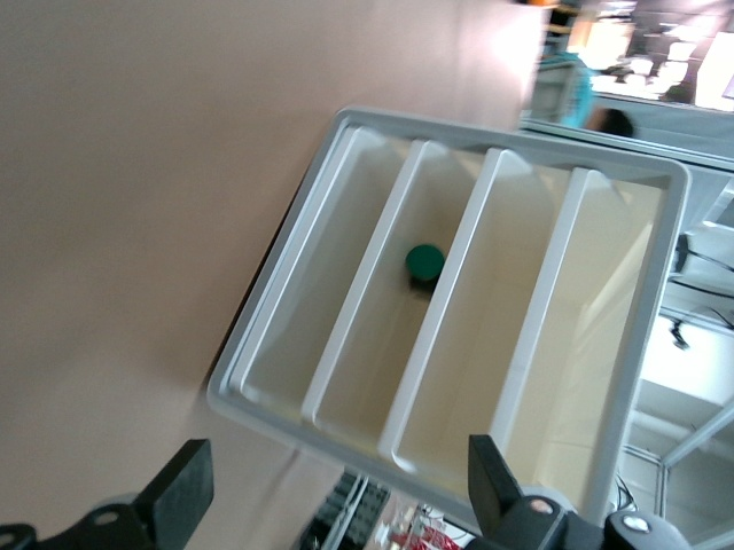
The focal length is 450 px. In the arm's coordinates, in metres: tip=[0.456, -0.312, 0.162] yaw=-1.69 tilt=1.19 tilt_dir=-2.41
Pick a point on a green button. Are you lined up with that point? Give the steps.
Green button: pixel (426, 262)
Spot straight below the gripper: (51, 301)
Error right in the image: about 0.261 m
Error up in the image: about -0.136 m, after correcting for the viewing angle (in raw pixels, the point is above the landing spot)
Image right, in the arm's axes = (cos(yaw), sin(yaw)) = (cos(-1.69), sin(-1.69)) = (-0.119, -0.993)
Image up, in the arm's axes = (-sin(yaw), cos(yaw)) = (0.993, -0.119)
Move = error right * image right + error up * image up = 0.261 * (-0.119, -0.993) + (-0.136) * (0.993, -0.119) = (-0.166, -0.243) m
Target = tip + move = (0.456, -0.312) + (-0.166, -0.243) = (0.290, -0.555) m
Length of the move = sqrt((-0.166)^2 + (-0.243)^2) = 0.294 m
Lined up (within 0.02 m)? 0.294 >= 0.02, so no
